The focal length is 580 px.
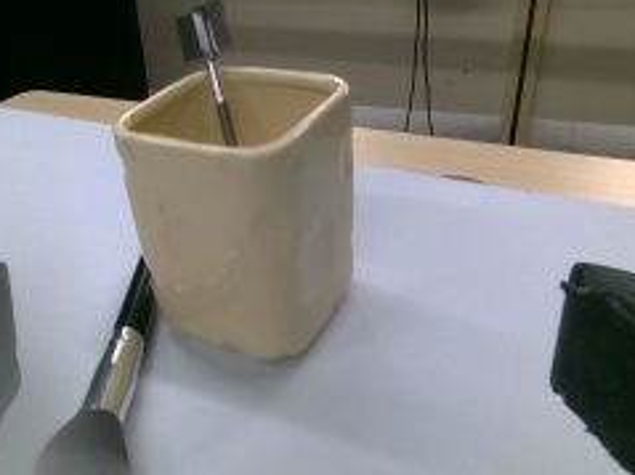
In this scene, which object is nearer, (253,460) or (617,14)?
(253,460)

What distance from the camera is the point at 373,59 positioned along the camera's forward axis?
1503 mm

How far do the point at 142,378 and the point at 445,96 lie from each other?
1373 millimetres

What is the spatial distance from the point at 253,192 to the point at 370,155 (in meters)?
0.283

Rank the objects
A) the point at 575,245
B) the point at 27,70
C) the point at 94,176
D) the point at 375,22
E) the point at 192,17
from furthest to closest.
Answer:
the point at 375,22
the point at 27,70
the point at 94,176
the point at 575,245
the point at 192,17

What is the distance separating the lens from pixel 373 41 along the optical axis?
1478mm

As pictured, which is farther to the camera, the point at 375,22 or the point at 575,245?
the point at 375,22

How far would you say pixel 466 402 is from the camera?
24.4 cm

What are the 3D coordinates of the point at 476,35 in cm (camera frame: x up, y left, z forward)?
(46.6, -36.1, 140.1)

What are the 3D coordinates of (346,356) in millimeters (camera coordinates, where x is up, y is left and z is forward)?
(-54, -12, 266)

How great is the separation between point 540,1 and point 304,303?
129.9cm

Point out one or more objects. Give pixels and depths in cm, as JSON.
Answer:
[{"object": "cream square cup", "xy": [243, 210], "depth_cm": 20.9}, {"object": "black-handled makeup brush", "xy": [115, 396], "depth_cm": 22.7}, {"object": "small brush", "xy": [208, 51], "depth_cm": 26.5}]

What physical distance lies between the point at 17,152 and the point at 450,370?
40.5 centimetres

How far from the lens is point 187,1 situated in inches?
62.78

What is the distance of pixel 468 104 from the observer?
4.925 ft

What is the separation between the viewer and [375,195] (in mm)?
381

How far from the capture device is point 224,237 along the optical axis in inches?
8.68

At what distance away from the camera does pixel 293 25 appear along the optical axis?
1.529 meters
